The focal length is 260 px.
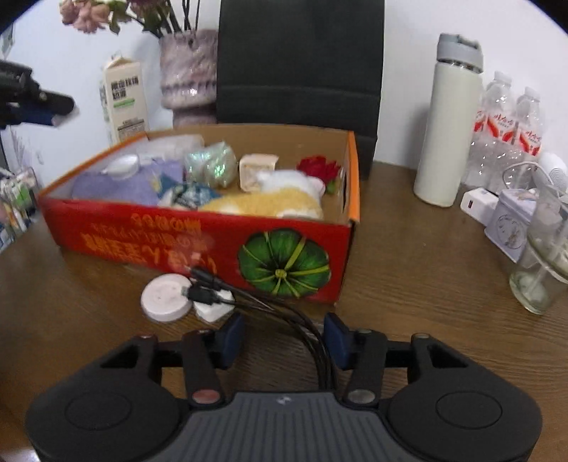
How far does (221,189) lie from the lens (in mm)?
308

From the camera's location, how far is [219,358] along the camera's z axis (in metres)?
0.090

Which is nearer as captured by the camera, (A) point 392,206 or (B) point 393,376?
(B) point 393,376

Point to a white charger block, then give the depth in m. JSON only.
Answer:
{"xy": [212, 310], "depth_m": 0.168}

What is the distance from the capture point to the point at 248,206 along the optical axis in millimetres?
178

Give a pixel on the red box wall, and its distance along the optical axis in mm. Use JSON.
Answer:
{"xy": [212, 245], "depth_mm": 160}

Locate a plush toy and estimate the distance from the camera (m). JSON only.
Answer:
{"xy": [269, 202], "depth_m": 0.178}

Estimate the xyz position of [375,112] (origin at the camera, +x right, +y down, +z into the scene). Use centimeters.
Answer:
(11.8, -18.6, 29.1)

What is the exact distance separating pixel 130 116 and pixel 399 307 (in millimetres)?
487

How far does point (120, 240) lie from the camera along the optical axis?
18.4 cm

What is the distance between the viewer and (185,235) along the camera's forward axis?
16.0cm

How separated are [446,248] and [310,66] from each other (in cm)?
28.6

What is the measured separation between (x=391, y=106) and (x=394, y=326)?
0.382 m

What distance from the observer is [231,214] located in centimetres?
14.6

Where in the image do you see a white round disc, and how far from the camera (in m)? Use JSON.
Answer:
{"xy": [166, 297], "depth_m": 0.173}

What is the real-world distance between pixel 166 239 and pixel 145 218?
0.021m

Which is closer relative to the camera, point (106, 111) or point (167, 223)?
point (167, 223)

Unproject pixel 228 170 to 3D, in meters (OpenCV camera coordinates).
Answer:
(-0.066, -0.101, 0.295)

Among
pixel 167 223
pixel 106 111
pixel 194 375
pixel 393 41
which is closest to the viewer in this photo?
pixel 194 375

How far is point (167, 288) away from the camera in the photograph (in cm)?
17.9

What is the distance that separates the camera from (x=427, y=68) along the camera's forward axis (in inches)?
11.96
